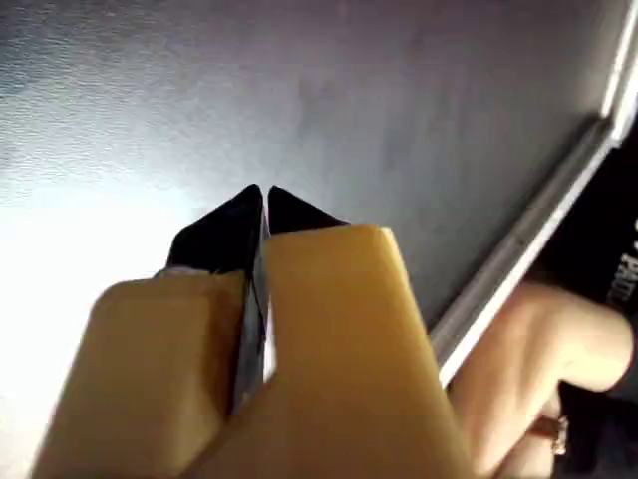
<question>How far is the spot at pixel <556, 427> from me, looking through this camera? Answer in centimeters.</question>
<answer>Around 60.7 centimeters</answer>
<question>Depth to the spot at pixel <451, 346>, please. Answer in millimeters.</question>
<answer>Around 407 millimeters</answer>
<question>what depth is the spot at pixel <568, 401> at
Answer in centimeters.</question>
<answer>Around 63.7 centimeters</answer>
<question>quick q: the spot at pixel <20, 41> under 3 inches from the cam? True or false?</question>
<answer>False</answer>
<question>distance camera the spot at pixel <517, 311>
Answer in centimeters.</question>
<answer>Around 55.7 centimeters</answer>
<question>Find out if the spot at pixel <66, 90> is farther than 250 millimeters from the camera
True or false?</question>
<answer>False</answer>
